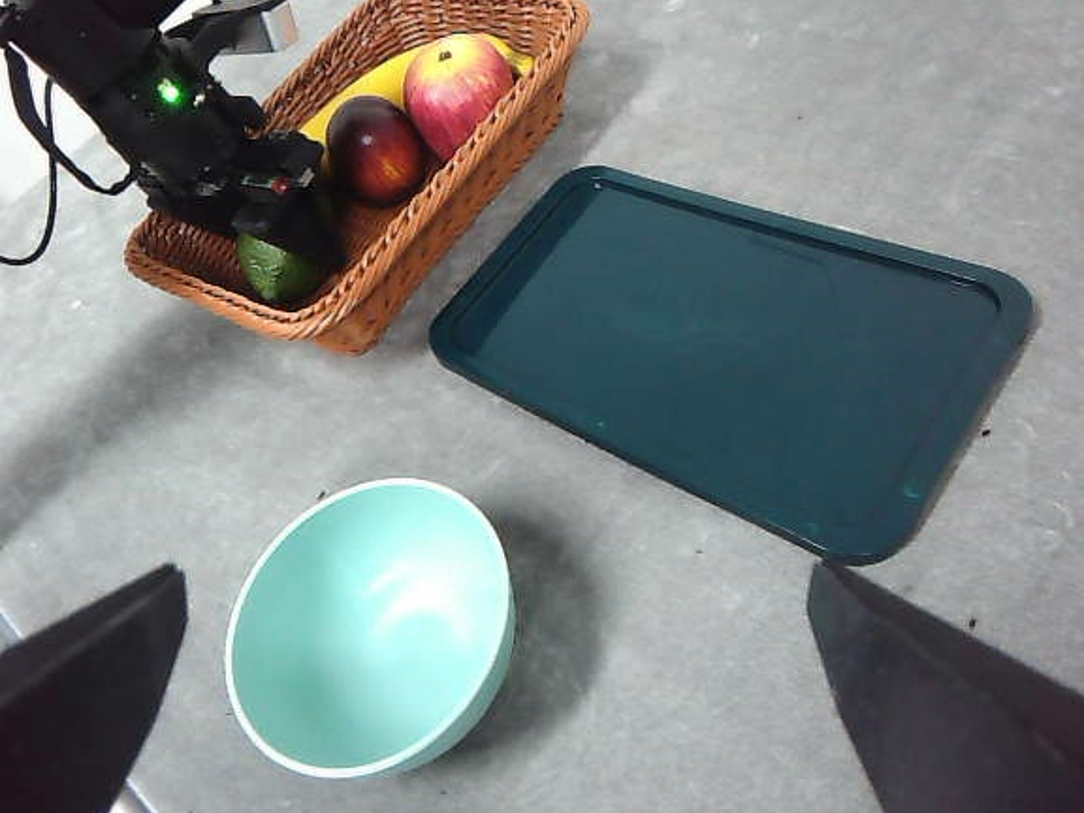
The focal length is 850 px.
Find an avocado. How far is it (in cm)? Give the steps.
Pixel: (277, 266)
Edge pixels: (240, 261), (311, 291)
Span in the image = sqrt((311 - 240)**2 + (291 - 261)**2) = 77 px
Physical span ~ 4.4 cm
Distance = focal length * physical span / span in the image = 850 * 4.4 / 77 = 48.6 cm
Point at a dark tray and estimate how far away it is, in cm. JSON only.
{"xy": [727, 352], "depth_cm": 41.8}
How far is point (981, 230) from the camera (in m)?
0.421
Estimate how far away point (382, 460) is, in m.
0.450
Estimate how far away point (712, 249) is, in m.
0.461
